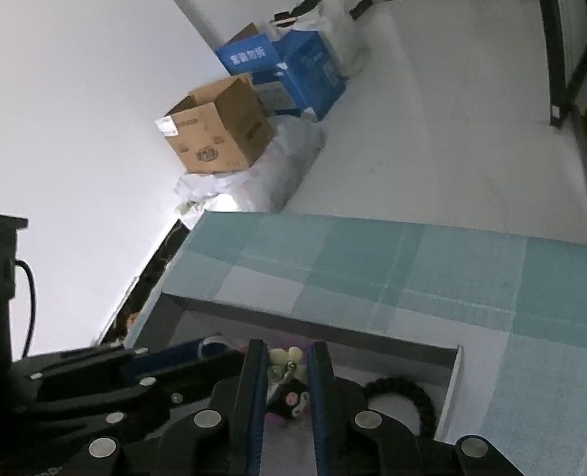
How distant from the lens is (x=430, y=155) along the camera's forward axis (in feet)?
2.784

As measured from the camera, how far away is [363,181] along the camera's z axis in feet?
2.977

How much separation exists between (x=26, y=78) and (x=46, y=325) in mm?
721

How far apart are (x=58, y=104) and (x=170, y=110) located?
1.193ft

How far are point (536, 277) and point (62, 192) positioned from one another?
3.425ft

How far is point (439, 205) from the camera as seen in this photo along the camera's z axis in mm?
744

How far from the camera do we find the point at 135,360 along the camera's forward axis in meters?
0.152

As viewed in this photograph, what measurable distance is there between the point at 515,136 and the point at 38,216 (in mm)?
1305

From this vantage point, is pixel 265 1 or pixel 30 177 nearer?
pixel 30 177

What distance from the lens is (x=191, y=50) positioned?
3.374 ft

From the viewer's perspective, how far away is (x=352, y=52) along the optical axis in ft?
4.138

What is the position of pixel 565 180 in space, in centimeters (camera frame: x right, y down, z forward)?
(61.6, -14.4, 60.4)

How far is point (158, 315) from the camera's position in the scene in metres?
0.209

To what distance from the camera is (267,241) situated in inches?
11.32

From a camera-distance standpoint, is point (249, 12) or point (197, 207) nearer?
point (197, 207)

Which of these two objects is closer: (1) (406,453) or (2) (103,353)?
(1) (406,453)

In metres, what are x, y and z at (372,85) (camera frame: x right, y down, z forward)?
(0.298, -0.579, 1.197)
